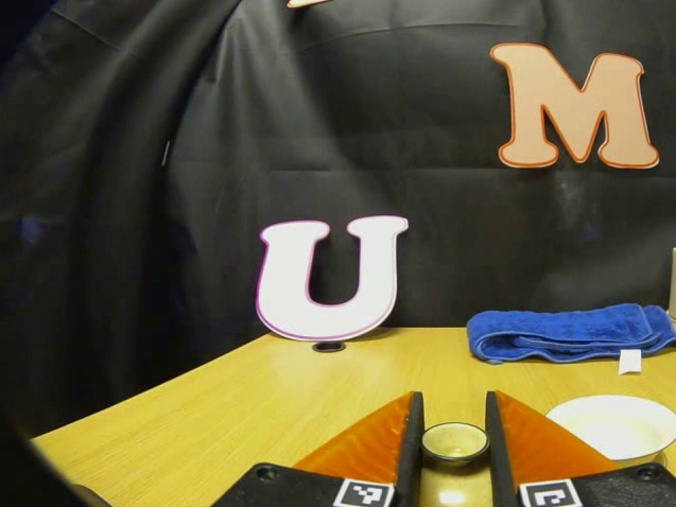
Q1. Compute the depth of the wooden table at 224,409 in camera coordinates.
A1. 314 mm

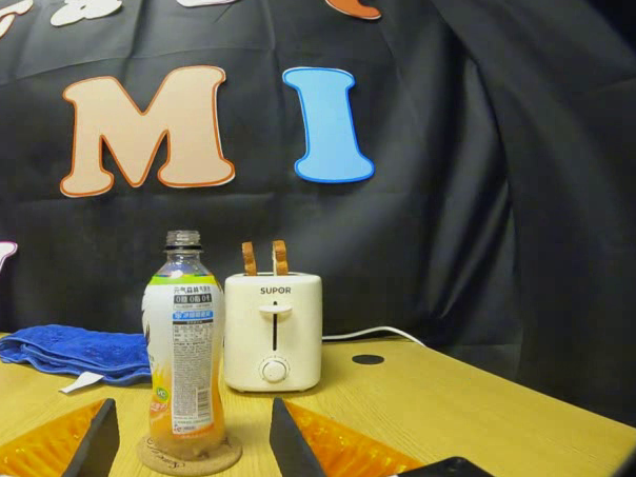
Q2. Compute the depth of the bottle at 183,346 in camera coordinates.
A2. 221 mm

